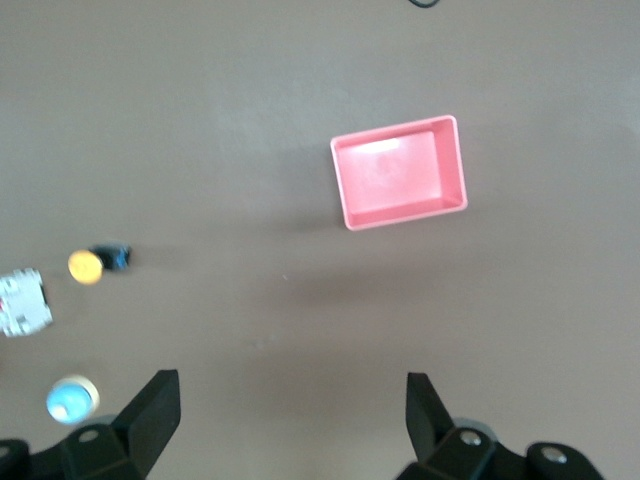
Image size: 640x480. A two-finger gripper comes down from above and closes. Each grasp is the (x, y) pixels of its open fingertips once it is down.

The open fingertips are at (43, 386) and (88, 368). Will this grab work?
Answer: No

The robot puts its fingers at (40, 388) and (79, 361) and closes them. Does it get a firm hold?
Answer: No

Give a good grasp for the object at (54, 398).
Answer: [[62, 372], [86, 419]]

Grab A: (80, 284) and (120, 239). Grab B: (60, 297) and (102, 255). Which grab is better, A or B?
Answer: A

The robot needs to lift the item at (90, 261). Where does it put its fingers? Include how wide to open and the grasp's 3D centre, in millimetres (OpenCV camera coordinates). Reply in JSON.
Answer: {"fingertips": [[88, 240], [109, 282]], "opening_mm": 59, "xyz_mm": [-286, 26, 493]}

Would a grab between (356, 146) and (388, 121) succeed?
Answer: No

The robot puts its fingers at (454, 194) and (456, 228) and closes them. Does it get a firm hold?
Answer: No

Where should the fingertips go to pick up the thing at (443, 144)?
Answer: [[390, 109], [393, 150]]

